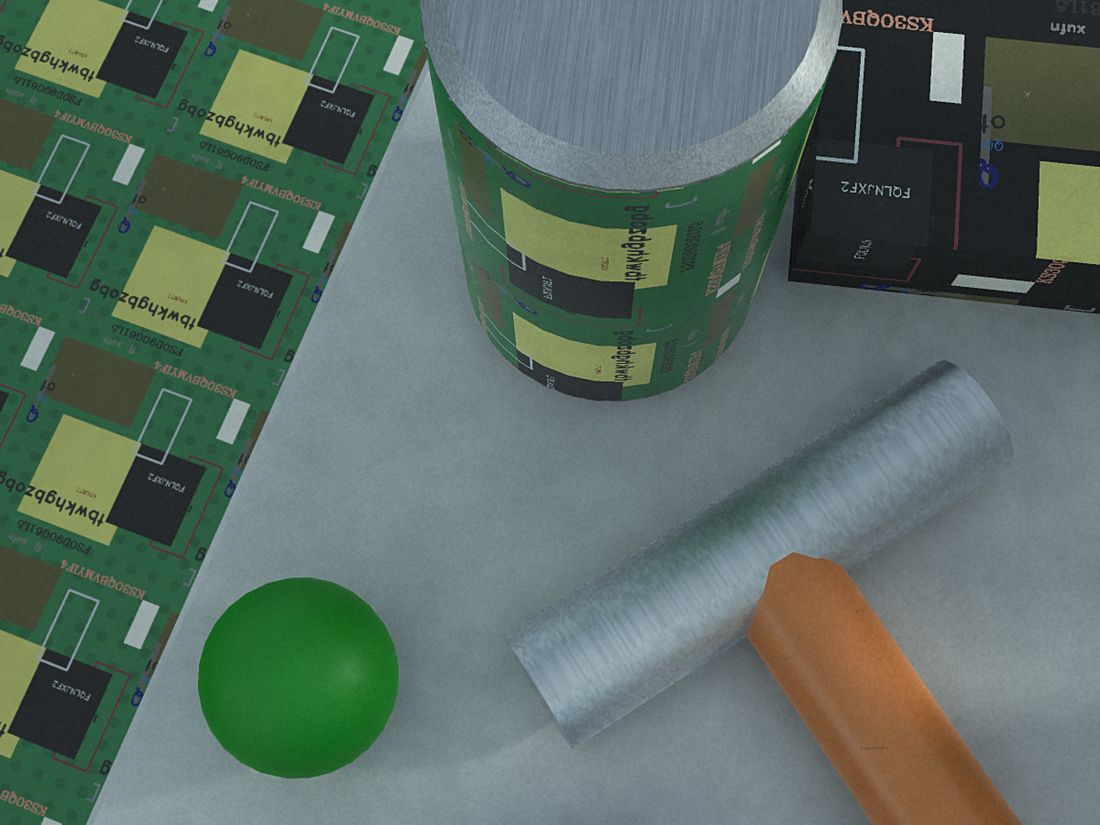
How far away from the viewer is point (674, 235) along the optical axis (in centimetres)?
25.1

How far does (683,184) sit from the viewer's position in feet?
0.764

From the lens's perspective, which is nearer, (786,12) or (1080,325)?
(786,12)

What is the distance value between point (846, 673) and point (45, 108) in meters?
1.215

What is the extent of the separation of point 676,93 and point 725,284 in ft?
0.208

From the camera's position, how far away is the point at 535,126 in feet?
0.759

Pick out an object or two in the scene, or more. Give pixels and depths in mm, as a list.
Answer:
- hammer [797, 602]: 308 mm
- ball [298, 677]: 291 mm

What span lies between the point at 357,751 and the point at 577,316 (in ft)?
0.313

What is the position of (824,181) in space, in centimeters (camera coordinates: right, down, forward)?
(5.8, -4.9, 32.8)

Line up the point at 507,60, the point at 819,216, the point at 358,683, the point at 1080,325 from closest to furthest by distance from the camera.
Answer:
the point at 507,60 < the point at 358,683 < the point at 819,216 < the point at 1080,325

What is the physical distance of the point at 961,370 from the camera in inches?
12.69

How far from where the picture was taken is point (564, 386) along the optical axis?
33.7 centimetres

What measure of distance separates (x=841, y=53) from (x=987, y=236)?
51 mm

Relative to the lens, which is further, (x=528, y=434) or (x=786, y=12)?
(x=528, y=434)

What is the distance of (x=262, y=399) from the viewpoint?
1.288 meters

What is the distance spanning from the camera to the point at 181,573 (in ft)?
4.097

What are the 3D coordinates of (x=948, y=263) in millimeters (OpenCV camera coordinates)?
(86, -32, 332)

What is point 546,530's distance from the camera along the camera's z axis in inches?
13.33
